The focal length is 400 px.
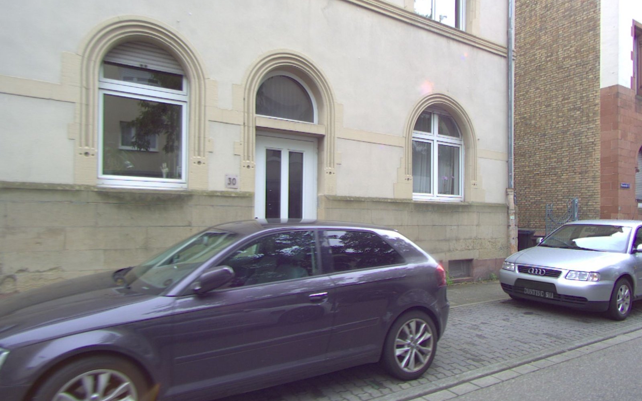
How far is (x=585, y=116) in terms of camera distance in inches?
533

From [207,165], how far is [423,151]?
525 cm

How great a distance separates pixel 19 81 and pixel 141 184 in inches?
69.3

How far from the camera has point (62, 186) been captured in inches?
193

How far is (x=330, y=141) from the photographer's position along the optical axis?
23.2 ft

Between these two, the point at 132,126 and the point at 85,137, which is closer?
the point at 85,137

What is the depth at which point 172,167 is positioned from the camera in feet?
22.3

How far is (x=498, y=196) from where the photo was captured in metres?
9.66

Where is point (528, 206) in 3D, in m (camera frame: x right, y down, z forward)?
(7.86, 0.21, 15.10)

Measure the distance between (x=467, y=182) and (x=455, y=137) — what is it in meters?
1.03

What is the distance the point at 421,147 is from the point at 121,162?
6.19 metres

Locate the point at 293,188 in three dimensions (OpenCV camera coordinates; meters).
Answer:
(-0.51, -0.21, 7.24)

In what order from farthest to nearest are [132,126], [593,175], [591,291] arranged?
[593,175] > [132,126] > [591,291]

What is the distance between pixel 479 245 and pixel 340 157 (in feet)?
13.8

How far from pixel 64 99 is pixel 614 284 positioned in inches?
315

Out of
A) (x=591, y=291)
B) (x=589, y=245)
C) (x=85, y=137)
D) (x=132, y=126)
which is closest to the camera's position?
(x=85, y=137)

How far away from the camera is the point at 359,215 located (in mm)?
7305

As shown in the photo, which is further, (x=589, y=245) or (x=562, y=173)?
(x=562, y=173)

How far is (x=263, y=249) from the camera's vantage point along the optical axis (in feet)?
13.7

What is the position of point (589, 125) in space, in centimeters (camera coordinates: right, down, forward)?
(896, -239, 1339)

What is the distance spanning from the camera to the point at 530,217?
1501 cm

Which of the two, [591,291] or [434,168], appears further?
[434,168]

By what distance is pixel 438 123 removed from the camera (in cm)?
939
